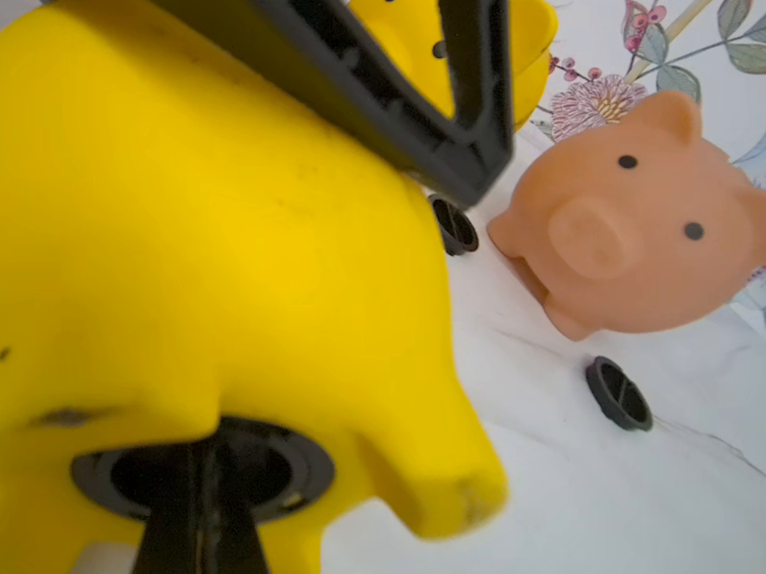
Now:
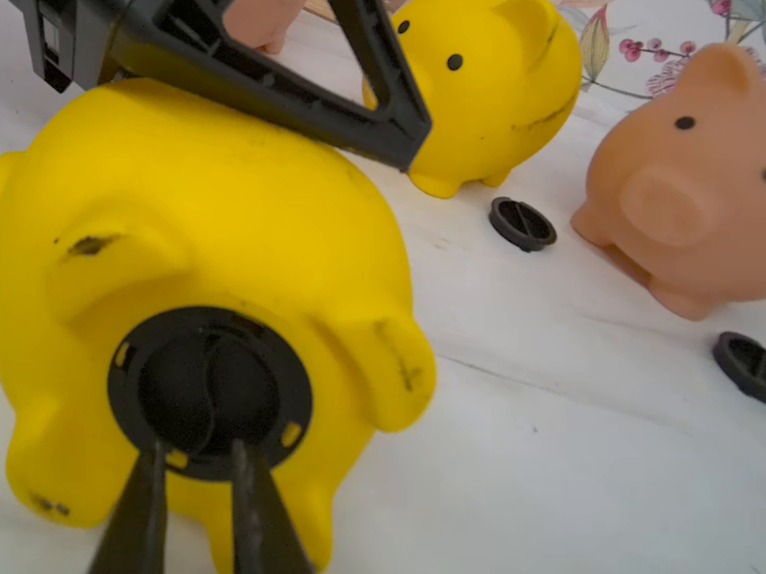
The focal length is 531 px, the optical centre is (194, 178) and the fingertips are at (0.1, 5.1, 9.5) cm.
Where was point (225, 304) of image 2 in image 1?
[250, 416]
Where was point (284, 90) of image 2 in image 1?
[365, 77]
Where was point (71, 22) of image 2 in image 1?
out of view
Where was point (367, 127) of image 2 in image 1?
[443, 148]
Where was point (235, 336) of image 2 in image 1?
[251, 435]
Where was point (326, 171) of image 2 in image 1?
[391, 208]
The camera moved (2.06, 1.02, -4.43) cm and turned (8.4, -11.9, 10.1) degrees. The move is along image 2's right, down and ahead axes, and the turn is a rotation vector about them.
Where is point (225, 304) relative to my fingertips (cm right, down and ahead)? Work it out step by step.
Same point in image 1: (250, 416)
Lens distortion: small
Corrected for the turn = (250, 416) rotated by (-8.4, 11.9, -10.1) degrees = (431, 507)
Shift in x = 431 - 225 = 206 px
Pixels from centre = 431 - 194 = 237 px
Depth = (focal length * move right - pixels from centre * move ahead) / shift = (531 * 2.06 - 237 * (-4.43)) / 206 = (1093.86 - (-1049.91)) / 206 = 2143.77 / 206 = 10.4 cm
Right of the camera: about 0.6 cm
Down from the camera: about 2.3 cm
From the fingertips = (right, down, depth) - fingertips = (0.6, 2.3, 10.4) - (0.1, 5.1, 9.5) = (0.5, -2.8, 0.9) cm
Would the fingertips close on that exact spot? no
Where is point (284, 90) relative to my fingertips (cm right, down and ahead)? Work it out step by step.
Same point in image 1: (365, 77)
Lens distortion: small
Corrected for the turn = (365, 77) rotated by (-8.4, 11.9, -10.1) degrees = (476, 110)
Shift in x = 476 - 284 = 192 px
Pixels from centre = 476 - 194 = 282 px
Depth = (focal length * move right - pixels from centre * move ahead) / shift = (531 * 2.06 - 282 * (-4.43)) / 192 = (1093.86 - (-1249.26)) / 192 = 2343.12 / 192 = 12.2 cm
Right of the camera = (x - centre x) * depth / focal length = (284 - 194) * 12.2 / 531 = 2.1 cm
Down from the camera = (y - centre y) * depth / focal length = (90 - 178) * 12.2 / 531 = -2.0 cm
From the fingertips = (right, down, depth) - fingertips = (2.1, -2.0, 12.2) - (0.1, 5.1, 9.5) = (2.0, -7.1, 2.7) cm
Would the fingertips close on that exact spot? no
